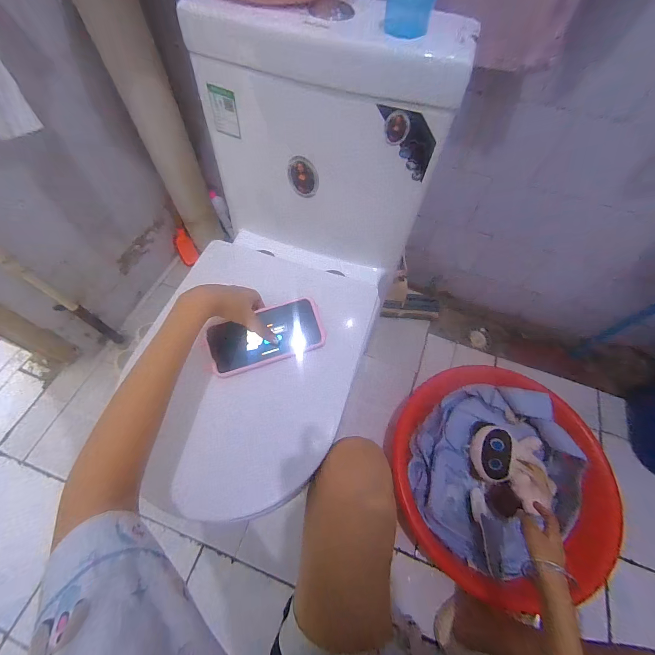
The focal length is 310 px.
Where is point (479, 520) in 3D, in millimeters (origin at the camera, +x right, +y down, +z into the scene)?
(351, 446, 708)

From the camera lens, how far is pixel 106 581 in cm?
21.6

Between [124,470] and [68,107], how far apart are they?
2.742 feet

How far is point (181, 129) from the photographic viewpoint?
809 mm

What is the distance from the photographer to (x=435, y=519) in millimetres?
693

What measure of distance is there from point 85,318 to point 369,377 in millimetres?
850

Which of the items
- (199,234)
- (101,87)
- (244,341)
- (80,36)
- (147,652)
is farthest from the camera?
(199,234)

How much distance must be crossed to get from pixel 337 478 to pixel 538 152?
2.467 feet

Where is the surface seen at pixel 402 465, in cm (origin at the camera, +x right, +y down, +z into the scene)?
(17.3, 32.0, 71.4)

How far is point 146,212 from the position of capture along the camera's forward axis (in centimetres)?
98.3

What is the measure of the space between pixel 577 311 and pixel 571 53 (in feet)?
2.259

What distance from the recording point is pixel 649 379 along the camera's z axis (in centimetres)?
101.1

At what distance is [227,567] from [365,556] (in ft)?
1.560

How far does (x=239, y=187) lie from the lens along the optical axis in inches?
24.90

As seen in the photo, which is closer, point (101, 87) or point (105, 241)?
point (101, 87)

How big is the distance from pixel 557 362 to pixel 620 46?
0.869 meters

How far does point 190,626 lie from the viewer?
24.3 centimetres

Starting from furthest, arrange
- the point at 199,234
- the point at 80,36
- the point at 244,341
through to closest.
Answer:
the point at 199,234 > the point at 80,36 > the point at 244,341

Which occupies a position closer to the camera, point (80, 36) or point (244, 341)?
point (244, 341)

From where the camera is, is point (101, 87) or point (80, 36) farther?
point (101, 87)

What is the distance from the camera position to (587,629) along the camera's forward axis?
70.3 cm

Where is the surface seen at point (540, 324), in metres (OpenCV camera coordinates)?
(0.694, -0.011, 1.001)

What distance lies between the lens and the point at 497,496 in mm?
746
